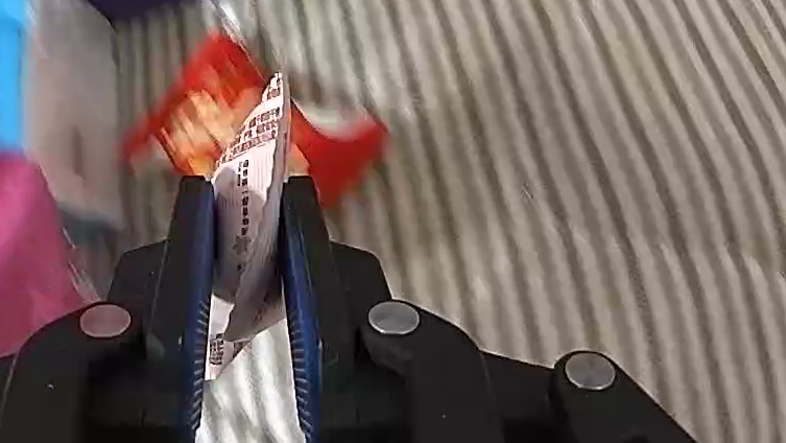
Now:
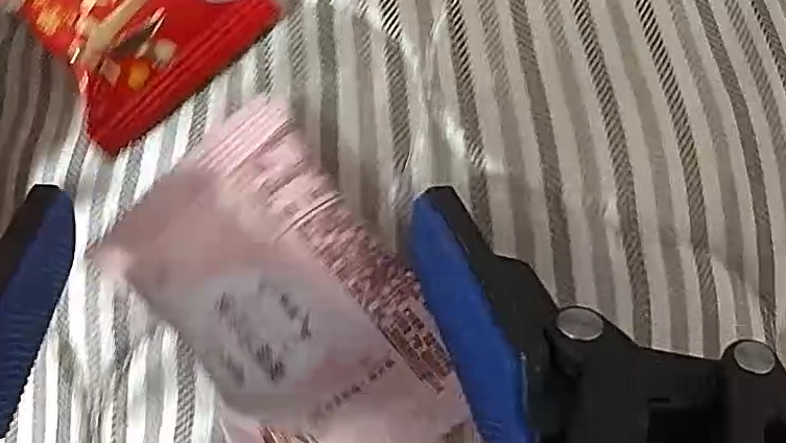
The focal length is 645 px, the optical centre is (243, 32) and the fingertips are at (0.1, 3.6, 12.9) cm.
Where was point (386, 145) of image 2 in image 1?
[492, 224]
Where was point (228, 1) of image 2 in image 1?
[349, 133]
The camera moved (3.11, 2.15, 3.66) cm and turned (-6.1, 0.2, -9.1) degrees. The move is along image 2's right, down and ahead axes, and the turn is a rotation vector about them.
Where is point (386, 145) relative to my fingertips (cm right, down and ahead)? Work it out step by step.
In image 1: (492, 224)
Lens distortion: too large to triangulate
Depth by eye ~ 13.6 cm
Right of the camera = (x - centre x) * depth / focal length = (386 - 243) * 13.6 / 645 = 3.0 cm
Down from the camera = (y - centre y) * depth / focal length = (145 - 32) * 13.6 / 645 = 2.4 cm
Offset = (right, down, depth) - fingertips = (3.0, 2.4, 13.6) - (0.1, 3.6, 12.9) = (2.9, -1.2, 0.7) cm
Would closing now pinch that exact spot? maybe
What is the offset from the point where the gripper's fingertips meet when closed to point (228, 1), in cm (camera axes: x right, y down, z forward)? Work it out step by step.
In image 1: (349, 133)
Lens distortion: small
With the camera's turn undone = (349, 133) rotated by (6.1, -0.2, 9.1) degrees = (334, 79)
Parallax in x = 334 - 228 = 106 px
Pixels from centre = 334 - 243 = 91 px
Depth = (focal length * move right - pixels from centre * move ahead) / parallax = (645 * 3.11 - 91 * 3.66) / 106 = (2005.95 - 333.06) / 106 = 1672.89 / 106 = 15.8 cm
Right of the camera = (x - centre x) * depth / focal length = (228 - 243) * 15.8 / 645 = -0.4 cm
Down from the camera = (y - centre y) * depth / focal length = (1 - 32) * 15.8 / 645 = -0.8 cm
Offset = (right, down, depth) - fingertips = (-0.4, -0.8, 15.8) - (0.1, 3.6, 12.9) = (-0.5, -4.4, 2.9) cm
Would closing now pinch that exact spot? no
